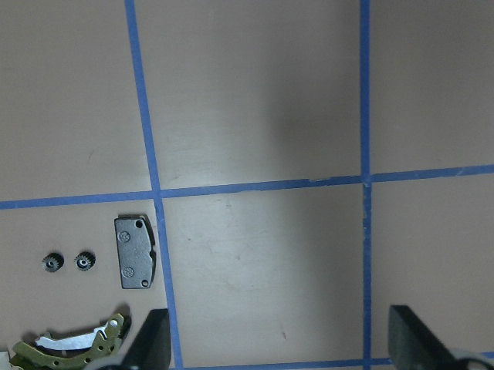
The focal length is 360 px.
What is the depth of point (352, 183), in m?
0.408
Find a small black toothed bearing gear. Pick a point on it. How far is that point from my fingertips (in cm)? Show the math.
Where the fingertips would meet: pixel (276, 314), depth ~ 16.0 cm
Small black toothed bearing gear: pixel (85, 261), depth ~ 43.3 cm
Forward = object depth - fingertip depth = 43.3 - 16.0 = 27.3 cm
Right of the fingertips ~ -21.1 cm
Down from the fingertips ~ 3.4 cm
Total distance = sqrt(forward**2 + right**2 + down**2) = sqrt(27.3**2 + (-21.1)**2 + 3.4**2) = 34.7 cm
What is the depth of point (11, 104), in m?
0.401
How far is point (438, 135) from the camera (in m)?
0.393
